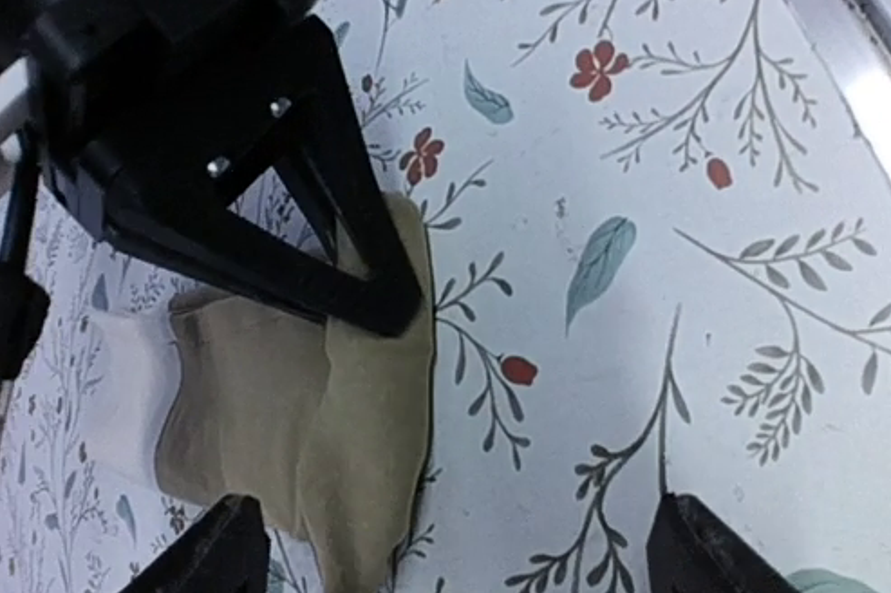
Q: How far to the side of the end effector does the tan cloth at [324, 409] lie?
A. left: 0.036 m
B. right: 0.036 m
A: A. left: 0.036 m
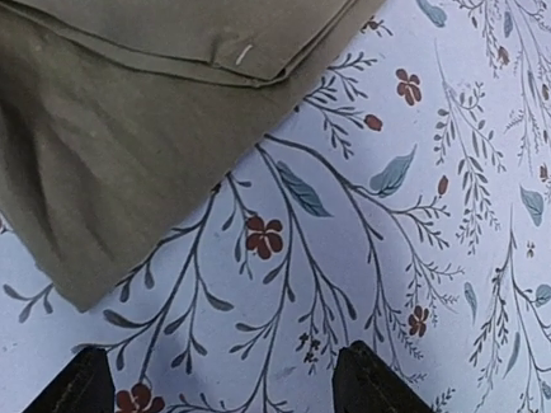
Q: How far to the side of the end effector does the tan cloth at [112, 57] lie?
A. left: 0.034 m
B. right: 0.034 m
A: A. left: 0.034 m
